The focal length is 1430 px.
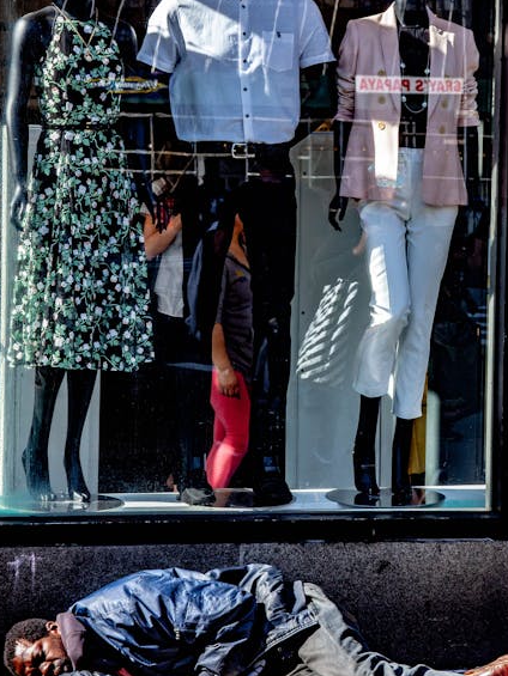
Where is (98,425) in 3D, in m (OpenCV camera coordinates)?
(-0.62, 0.35, 5.70)

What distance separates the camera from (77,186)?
214 inches

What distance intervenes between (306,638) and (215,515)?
71cm

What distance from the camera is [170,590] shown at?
5.00 meters

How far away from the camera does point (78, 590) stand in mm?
5235

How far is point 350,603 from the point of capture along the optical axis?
17.6 feet

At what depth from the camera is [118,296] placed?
553cm

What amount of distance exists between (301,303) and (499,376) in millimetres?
893

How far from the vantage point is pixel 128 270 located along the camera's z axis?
5.54 metres

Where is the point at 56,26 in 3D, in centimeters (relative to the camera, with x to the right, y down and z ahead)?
(-74, -118, 539)

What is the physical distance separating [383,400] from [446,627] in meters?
0.96

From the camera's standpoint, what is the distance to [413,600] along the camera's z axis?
5386mm

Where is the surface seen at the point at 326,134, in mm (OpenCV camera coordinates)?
(289, -812, 5685)

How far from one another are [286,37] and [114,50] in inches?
26.7

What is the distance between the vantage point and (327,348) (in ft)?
19.2

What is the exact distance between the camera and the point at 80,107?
17.8ft

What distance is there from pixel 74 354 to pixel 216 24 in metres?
1.40

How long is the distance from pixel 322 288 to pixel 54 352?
1132 millimetres
